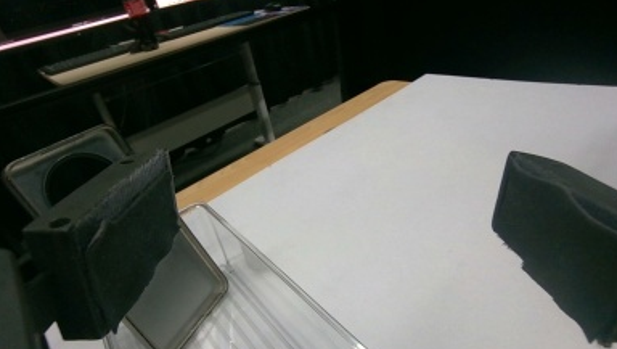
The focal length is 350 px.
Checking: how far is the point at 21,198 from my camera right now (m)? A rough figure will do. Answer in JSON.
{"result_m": 0.20}
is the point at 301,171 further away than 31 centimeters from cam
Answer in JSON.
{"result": true}
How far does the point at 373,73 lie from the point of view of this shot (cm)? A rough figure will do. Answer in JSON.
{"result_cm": 161}
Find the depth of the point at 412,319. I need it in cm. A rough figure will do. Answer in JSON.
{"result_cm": 25}
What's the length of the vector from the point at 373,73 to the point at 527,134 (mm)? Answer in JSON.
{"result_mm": 1246}
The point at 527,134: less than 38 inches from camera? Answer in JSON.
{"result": true}
